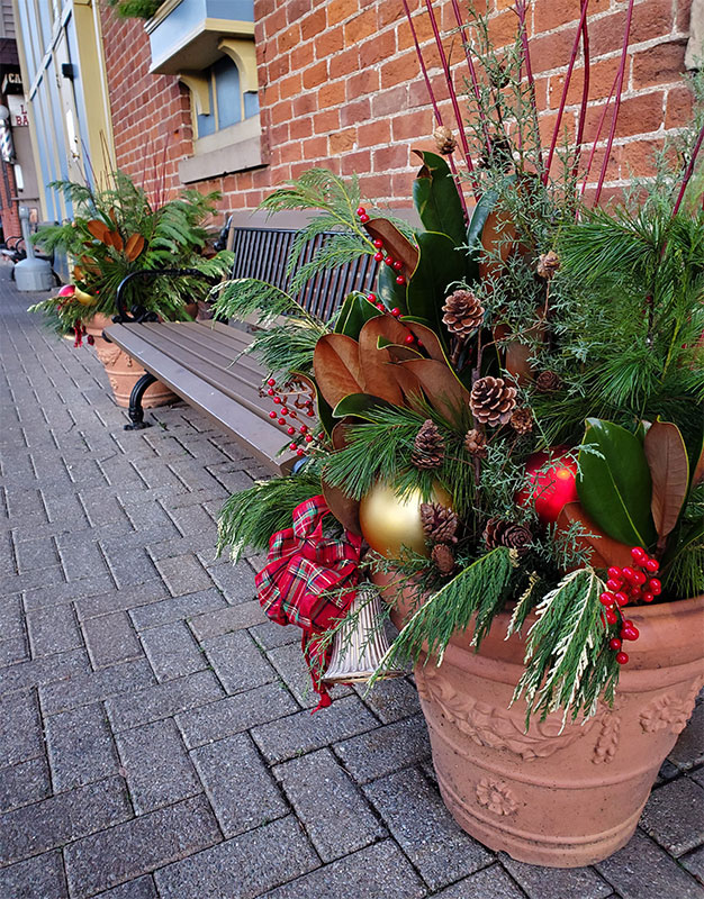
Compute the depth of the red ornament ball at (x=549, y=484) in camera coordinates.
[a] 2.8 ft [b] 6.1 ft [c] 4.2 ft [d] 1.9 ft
[c]
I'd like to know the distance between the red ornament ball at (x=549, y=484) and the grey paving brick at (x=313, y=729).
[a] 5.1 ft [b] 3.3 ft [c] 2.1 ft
[c]
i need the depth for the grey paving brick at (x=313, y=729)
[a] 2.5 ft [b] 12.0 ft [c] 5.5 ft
[c]
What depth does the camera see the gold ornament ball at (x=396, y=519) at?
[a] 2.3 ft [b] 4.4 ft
[b]
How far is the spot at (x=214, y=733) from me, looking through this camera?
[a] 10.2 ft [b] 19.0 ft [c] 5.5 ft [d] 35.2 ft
[c]
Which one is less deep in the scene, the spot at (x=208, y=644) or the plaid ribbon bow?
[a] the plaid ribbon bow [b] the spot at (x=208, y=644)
[a]
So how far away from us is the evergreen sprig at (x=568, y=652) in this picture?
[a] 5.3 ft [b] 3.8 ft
[b]
